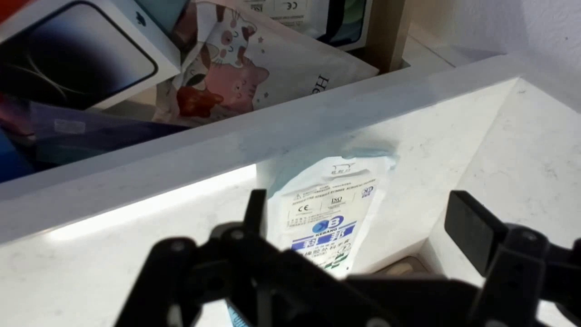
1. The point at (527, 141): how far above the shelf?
4.1 cm
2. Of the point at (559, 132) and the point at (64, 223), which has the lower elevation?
the point at (64, 223)
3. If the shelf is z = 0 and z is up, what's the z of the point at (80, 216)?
0.0 cm
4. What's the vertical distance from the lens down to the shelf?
16.4 cm
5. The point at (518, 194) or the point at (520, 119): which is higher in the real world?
the point at (518, 194)
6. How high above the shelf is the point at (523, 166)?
5.1 cm
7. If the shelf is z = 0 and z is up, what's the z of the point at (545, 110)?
3.8 cm
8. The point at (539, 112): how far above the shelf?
3.4 cm
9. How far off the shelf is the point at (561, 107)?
4.8 cm
